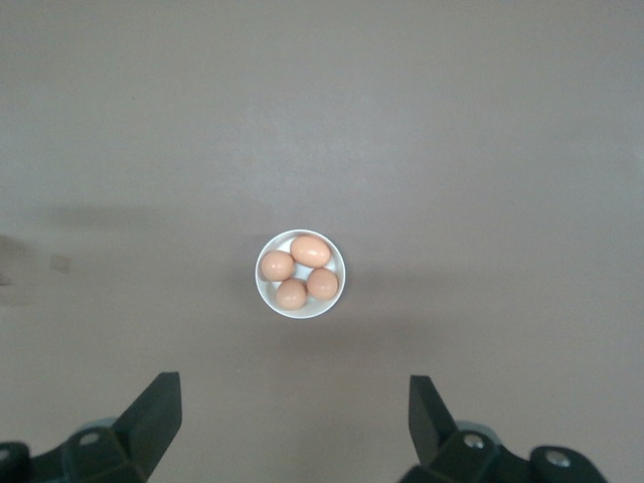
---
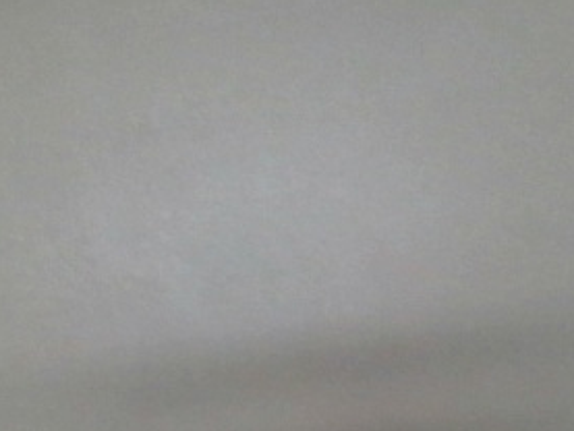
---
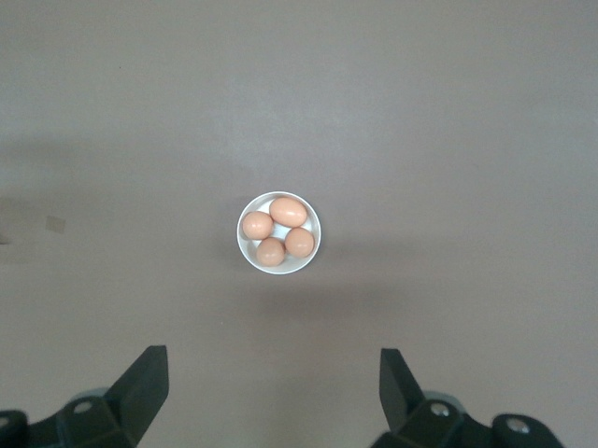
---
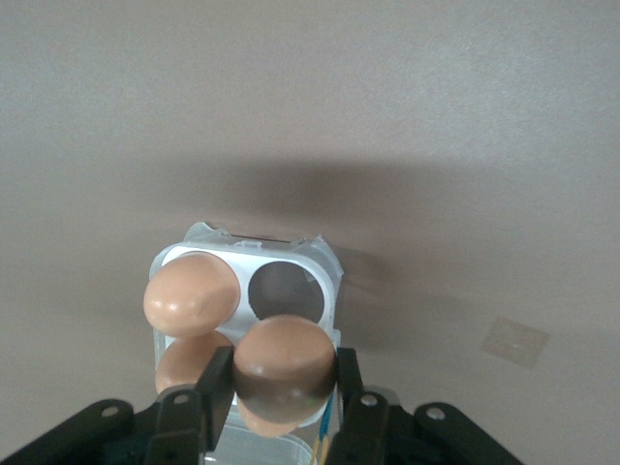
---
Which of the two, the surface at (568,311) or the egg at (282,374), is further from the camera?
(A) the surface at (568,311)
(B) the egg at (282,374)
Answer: A
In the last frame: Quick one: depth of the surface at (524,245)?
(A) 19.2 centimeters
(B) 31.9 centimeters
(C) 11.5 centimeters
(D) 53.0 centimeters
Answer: A
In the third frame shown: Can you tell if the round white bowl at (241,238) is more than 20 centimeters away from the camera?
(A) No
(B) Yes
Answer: B
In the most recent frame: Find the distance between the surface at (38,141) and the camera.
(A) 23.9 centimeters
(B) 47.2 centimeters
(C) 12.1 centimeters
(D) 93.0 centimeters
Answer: A
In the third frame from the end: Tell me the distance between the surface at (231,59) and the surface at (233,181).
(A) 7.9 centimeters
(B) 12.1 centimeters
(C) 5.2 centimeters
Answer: A
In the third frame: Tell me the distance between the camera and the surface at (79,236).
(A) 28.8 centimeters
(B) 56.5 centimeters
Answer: B
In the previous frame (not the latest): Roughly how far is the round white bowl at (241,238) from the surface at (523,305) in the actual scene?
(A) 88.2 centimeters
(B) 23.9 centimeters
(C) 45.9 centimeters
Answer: C
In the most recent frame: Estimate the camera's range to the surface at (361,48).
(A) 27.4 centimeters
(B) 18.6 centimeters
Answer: B
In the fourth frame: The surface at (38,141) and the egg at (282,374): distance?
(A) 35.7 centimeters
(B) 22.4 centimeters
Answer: B
